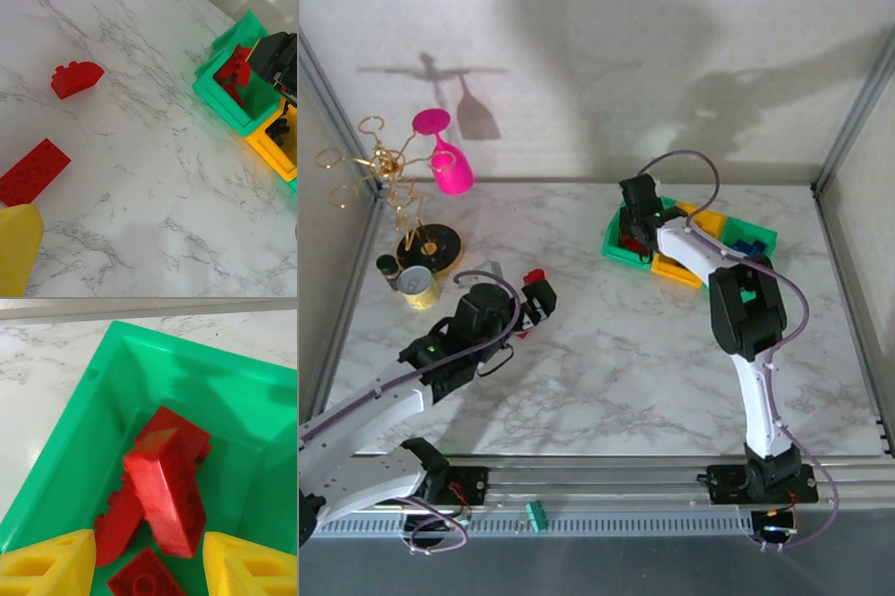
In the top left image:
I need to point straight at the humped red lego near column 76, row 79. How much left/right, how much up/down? 95 mm left / 0 mm up
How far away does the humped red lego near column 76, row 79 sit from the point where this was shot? 257 mm
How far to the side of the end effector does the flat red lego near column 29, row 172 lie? 121 mm left
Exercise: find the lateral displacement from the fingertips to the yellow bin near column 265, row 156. 155 mm right
